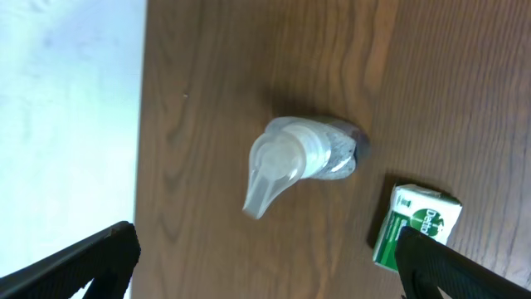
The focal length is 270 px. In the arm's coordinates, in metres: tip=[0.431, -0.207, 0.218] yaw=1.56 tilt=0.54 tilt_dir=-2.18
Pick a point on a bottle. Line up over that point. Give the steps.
Bottle: pixel (314, 148)
Where the gripper would land: (336, 174)
Offset right in the picture ~ -0.009 m
Offset up in the picture ~ 0.023 m
Picture right, in the arm's axes = (cos(yaw), sin(yaw)) = (cos(1.56), sin(1.56)) = (0.011, 1.000)
Picture up, in the arm's axes = (-sin(yaw), cos(yaw)) = (-1.000, 0.011)
Move = offset right * picture right + offset up * picture up = -0.009 * (0.011, 1.000) + 0.023 * (-1.000, 0.011) = (-0.023, -0.009) m
Goal = tip + move = (0.431, -0.207) + (-0.023, -0.009) = (0.408, -0.216) m
Distance to move = sqrt((-0.023)**2 + (-0.009)**2) = 0.025 m
Lined up already (within 0.02 m)? 0.025 >= 0.02, so no
